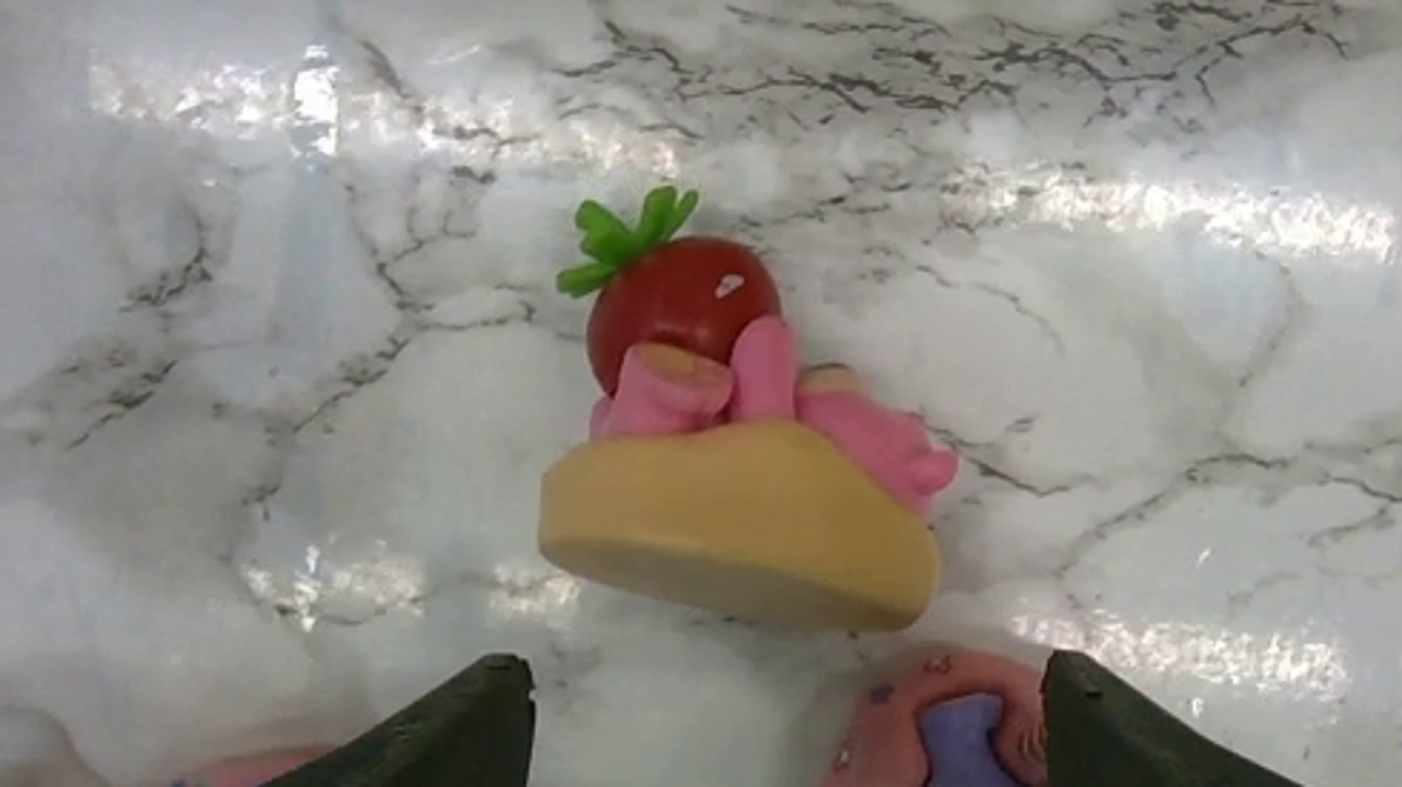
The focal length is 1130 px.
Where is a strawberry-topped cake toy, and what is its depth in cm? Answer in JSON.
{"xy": [742, 485], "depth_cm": 15.2}
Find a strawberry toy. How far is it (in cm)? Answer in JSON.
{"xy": [685, 293], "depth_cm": 16.3}
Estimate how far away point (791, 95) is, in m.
0.187
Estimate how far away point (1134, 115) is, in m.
0.189
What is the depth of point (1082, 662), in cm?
14.1
